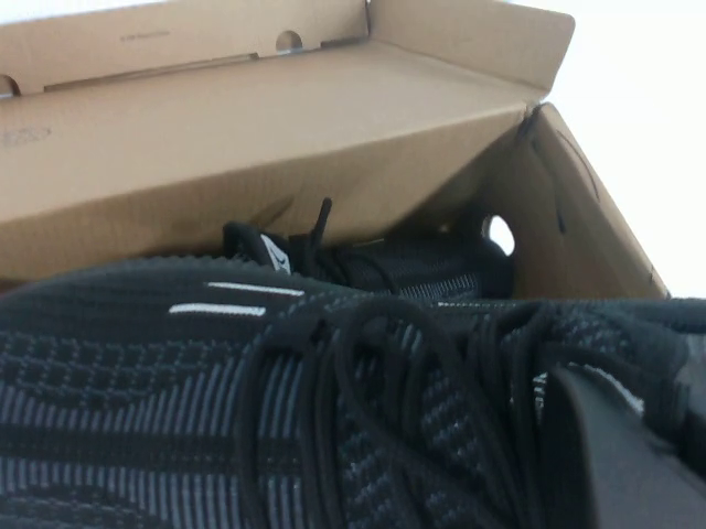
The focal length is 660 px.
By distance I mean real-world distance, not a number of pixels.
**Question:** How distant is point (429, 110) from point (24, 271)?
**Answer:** Roughly 21.1 cm

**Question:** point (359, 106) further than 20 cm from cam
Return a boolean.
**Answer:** True

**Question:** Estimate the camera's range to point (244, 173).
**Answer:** Roughly 30.8 cm

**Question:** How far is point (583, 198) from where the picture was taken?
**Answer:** Roughly 33.3 cm

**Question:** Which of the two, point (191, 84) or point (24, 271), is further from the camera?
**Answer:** Point (191, 84)

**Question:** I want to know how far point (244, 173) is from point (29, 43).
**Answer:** Roughly 21.8 cm

